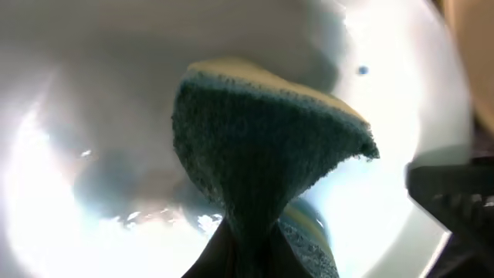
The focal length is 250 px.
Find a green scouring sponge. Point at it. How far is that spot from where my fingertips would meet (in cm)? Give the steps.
Where the fingertips would meet: pixel (246, 228), depth ≈ 9.5 cm
Green scouring sponge: pixel (266, 132), depth ≈ 6.9 cm
Forward = object depth - fingertip depth = 6.9 - 9.5 = -2.6 cm
Right of the fingertips ≈ 0.6 cm
Down from the fingertips ≈ -3.6 cm
Total distance = √(forward² + right² + down²) = √((-2.6)² + 0.6² + (-3.6)²) = 4.5 cm
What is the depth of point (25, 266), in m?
0.094
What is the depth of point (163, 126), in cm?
8.8
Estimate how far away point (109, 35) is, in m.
0.076
